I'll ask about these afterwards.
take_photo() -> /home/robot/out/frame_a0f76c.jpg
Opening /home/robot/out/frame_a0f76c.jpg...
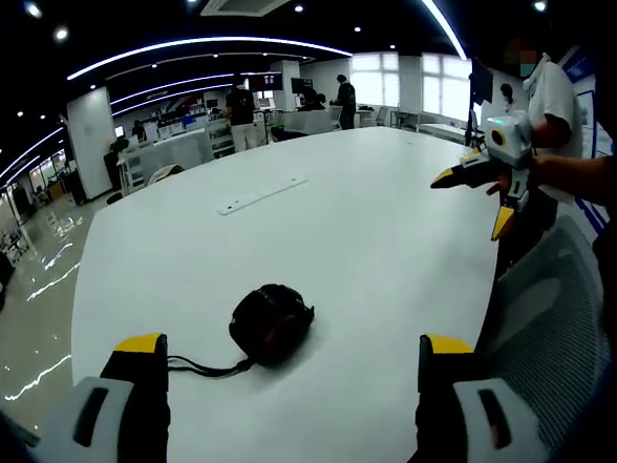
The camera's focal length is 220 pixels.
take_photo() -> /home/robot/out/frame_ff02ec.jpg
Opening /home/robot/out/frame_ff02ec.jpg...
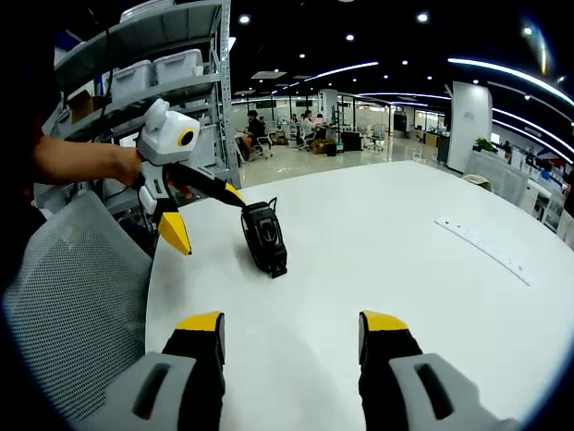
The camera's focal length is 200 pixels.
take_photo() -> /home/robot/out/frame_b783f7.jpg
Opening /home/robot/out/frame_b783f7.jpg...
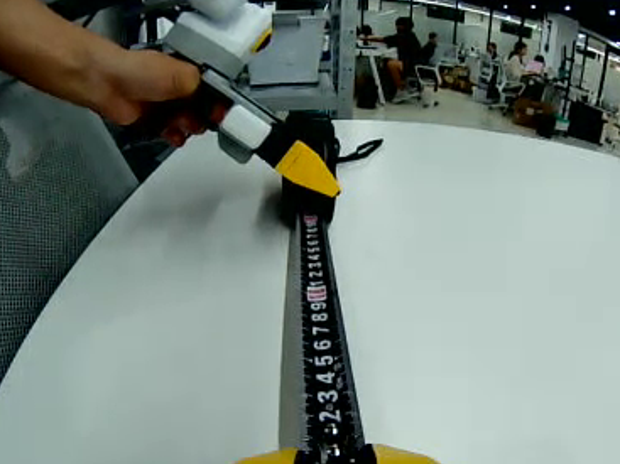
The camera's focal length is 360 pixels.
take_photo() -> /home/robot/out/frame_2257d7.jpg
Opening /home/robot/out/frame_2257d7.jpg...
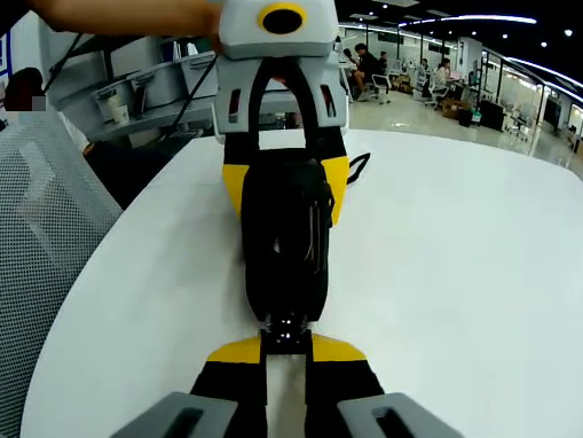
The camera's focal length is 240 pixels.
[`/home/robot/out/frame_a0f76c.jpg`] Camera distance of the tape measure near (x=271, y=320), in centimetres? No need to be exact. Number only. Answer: 20
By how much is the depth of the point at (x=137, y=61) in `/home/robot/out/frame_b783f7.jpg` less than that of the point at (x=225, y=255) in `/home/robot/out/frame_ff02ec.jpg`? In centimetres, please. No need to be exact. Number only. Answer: 8
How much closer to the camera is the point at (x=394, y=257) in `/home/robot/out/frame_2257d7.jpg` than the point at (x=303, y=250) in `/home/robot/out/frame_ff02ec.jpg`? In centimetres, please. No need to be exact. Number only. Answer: 14
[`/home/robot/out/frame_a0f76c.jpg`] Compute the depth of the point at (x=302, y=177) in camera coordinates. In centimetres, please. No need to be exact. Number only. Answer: 71
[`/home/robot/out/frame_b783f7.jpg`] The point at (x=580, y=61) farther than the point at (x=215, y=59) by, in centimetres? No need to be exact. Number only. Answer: 384
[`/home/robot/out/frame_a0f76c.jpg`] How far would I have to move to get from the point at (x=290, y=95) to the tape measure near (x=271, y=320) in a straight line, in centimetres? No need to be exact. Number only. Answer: 496
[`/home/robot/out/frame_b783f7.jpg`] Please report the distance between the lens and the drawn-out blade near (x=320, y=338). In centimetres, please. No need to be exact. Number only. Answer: 16
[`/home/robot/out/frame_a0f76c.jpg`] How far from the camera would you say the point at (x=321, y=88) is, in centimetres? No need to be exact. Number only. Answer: 615
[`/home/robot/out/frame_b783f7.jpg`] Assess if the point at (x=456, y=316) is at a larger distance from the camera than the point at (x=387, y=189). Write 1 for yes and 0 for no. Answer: 0
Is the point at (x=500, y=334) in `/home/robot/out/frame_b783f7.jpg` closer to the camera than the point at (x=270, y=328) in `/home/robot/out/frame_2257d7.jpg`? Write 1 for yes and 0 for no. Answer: 0
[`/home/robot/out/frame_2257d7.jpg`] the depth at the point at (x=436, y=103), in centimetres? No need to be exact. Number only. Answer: 386
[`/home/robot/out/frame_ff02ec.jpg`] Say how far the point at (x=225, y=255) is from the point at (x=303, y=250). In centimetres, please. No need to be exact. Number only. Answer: 13
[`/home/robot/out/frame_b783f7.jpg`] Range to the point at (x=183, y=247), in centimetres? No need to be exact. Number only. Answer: 29
